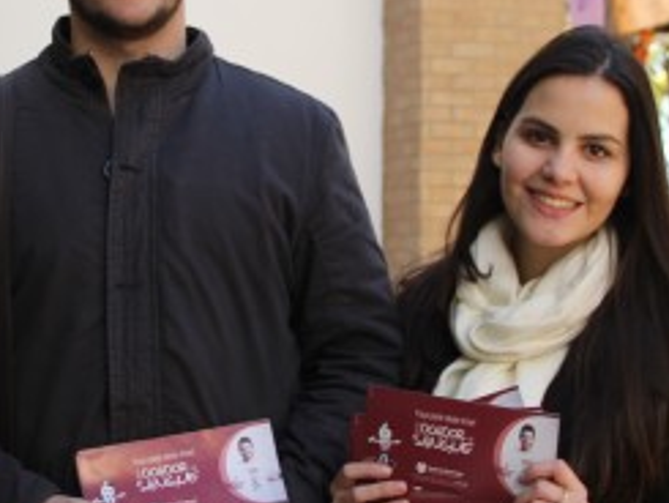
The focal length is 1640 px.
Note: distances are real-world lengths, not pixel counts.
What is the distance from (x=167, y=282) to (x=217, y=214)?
0.45ft

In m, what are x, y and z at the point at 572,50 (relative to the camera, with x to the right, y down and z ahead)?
(0.38, -0.32, 2.67)

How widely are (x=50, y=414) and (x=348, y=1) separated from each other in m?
4.03

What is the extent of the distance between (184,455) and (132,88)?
24.2 inches

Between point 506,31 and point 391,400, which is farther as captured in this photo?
point 506,31

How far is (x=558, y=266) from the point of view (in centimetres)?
267

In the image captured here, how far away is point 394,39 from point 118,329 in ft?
12.7

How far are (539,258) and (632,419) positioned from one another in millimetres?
370

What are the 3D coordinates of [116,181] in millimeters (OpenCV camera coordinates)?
(-348, -111, 2601)

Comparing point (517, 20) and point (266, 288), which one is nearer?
point (266, 288)

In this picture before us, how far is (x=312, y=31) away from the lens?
6.34m

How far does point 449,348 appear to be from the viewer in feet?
9.10

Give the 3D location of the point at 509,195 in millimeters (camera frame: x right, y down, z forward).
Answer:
(282, -90, 2702)

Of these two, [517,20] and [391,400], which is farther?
[517,20]

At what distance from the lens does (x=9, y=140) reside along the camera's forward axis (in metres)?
2.63

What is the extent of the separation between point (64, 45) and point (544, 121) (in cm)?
80

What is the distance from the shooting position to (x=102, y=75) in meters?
2.68

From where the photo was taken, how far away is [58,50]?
8.88 feet

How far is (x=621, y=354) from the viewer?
255 cm

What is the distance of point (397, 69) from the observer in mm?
6270

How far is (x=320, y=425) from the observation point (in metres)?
2.66
